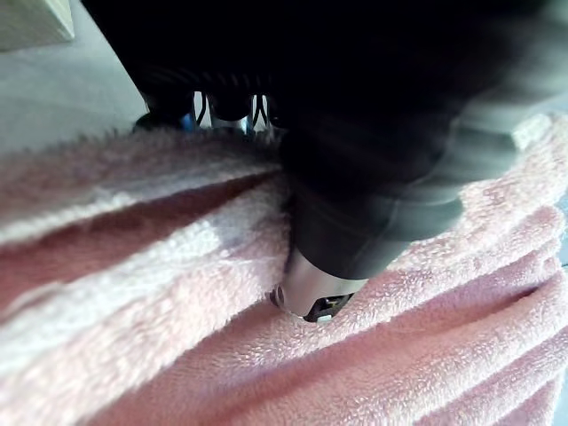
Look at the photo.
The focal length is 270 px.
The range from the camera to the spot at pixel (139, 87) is 3.2 inches.
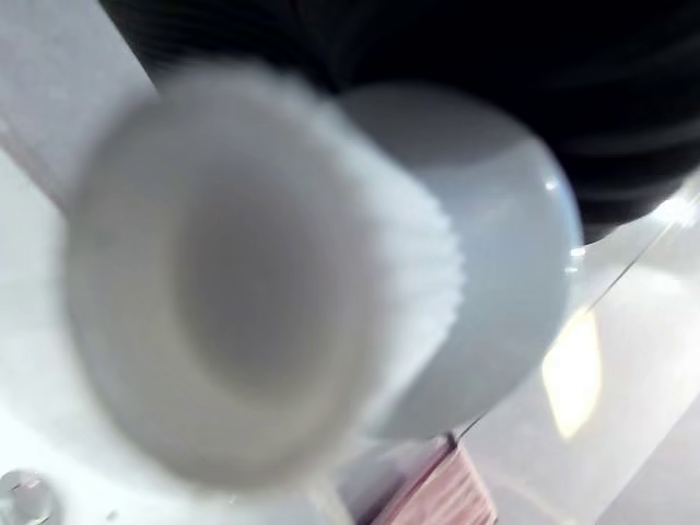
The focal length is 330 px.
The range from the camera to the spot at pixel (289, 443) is 2.8 inches.
